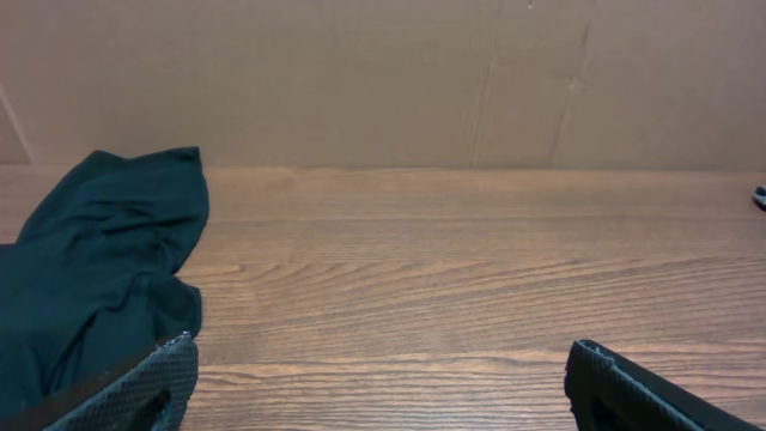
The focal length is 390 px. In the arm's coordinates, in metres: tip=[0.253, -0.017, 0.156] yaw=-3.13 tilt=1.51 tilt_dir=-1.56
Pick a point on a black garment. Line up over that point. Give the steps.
Black garment: at (93, 297)
Spot straight below the gripper: below the image
Offset right in the image ≈ -0.213 m
Offset up in the image ≈ 0.157 m
Image right, in the arm's axes = (cos(yaw), sin(yaw)) = (cos(-3.13), sin(-3.13)) = (-1.000, -0.012)
Image up, in the arm's axes = (-sin(yaw), cos(yaw)) = (0.012, -1.000)
Move = offset right · image right + offset up · image up = -0.213 · (-1.000, -0.012) + 0.157 · (0.012, -1.000) = (0.215, -0.154) m
Goal = tip + move = (0.253, -0.017) + (0.215, -0.154) = (0.468, -0.171) m
Distance to move = √(0.215² + (-0.154)²) = 0.264 m
Lined up to begin with (within 0.02 m)? 0.264 ≥ 0.02, so no
